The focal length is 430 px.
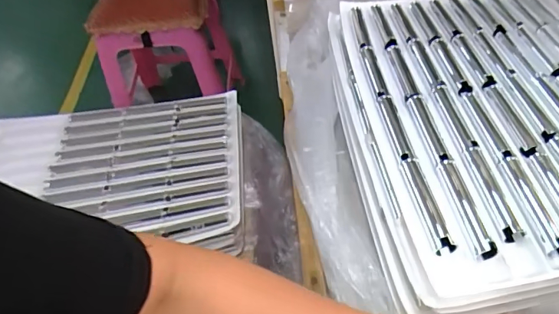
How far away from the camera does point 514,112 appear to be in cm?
42.4

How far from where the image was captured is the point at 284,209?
819 mm

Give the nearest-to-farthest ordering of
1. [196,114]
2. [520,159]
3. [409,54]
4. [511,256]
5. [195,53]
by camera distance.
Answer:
[511,256]
[520,159]
[409,54]
[196,114]
[195,53]

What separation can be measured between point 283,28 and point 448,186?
1.697ft

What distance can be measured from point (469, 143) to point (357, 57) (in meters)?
0.196

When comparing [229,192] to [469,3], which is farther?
[229,192]

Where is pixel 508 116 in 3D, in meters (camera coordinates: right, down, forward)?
(0.240, -0.041, 0.421)

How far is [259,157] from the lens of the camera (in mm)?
869

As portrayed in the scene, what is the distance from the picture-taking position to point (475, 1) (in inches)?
22.96

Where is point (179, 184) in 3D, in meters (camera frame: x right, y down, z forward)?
(-0.152, 0.040, 0.716)

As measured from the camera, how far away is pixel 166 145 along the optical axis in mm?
776

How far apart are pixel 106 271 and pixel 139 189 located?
0.430m

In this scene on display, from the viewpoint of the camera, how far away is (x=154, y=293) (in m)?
0.349

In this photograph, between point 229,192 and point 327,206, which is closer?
point 327,206

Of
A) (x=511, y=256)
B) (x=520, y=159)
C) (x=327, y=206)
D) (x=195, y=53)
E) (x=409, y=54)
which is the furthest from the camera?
(x=195, y=53)

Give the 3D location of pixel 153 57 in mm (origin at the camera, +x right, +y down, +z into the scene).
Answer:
(-447, -367, 1634)

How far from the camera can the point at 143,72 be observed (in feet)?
5.703

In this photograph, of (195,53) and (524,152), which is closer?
(524,152)

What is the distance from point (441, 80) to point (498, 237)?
0.632ft

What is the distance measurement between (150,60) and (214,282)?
4.756 ft

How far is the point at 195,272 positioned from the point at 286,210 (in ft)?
1.552

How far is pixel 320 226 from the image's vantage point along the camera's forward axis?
17.19 inches

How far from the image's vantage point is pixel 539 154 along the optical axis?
14.94 inches
